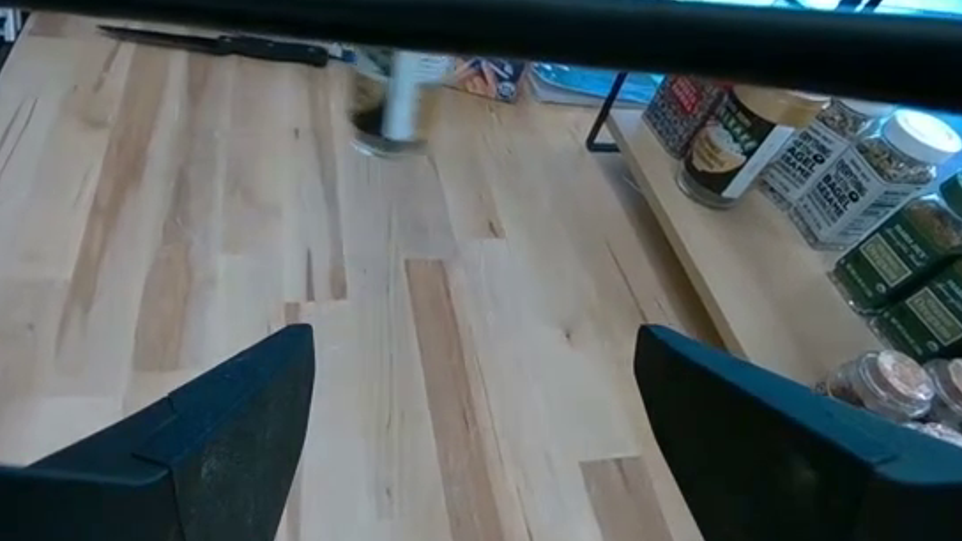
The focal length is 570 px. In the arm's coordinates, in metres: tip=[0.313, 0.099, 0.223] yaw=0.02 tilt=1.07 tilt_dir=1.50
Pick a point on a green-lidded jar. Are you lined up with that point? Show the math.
Green-lidded jar: at (922, 239)
Where the gripper would land if it went straight down: below the image
Offset right in the image ≈ 0.342 m
Offset up in the image ≈ 0.191 m
Image right, in the arm's axes = (cos(yaw), sin(yaw)) = (cos(0.02), sin(0.02)) = (1.000, 0.020)
Image up, in the arm's axes = (-sin(yaw), cos(yaw)) = (-0.020, 1.000)
Move = offset right * image right + offset up * image up = 0.342 * (1.000, 0.020) + 0.191 * (-0.020, 1.000) = (0.338, 0.198) m
Target = tip + move = (0.313, 0.099) + (0.338, 0.198) = (0.651, 0.297) m
Length of the move = sqrt(0.338^2 + 0.198^2) = 0.392 m
Lined up (within 0.02 m)? 0.392 >= 0.02, so no
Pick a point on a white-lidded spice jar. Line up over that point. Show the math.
White-lidded spice jar: at (879, 174)
Where the gripper would land if it went straight down: below the image
Offset right in the image ≈ 0.335 m
Offset up in the image ≈ 0.245 m
Image right, in the arm's axes = (cos(yaw), sin(yaw)) = (cos(0.02), sin(0.02)) = (1.000, 0.020)
Image up, in the arm's axes = (-sin(yaw), cos(yaw)) = (-0.020, 1.000)
Move = offset right * image right + offset up * image up = 0.335 * (1.000, 0.020) + 0.245 * (-0.020, 1.000) = (0.330, 0.252) m
Target = tip + move = (0.313, 0.099) + (0.330, 0.252) = (0.643, 0.351) m
Length of the move = sqrt(0.330^2 + 0.252^2) = 0.415 m
Lined up before the move (within 0.02 m)? 0.415 >= 0.02, so no
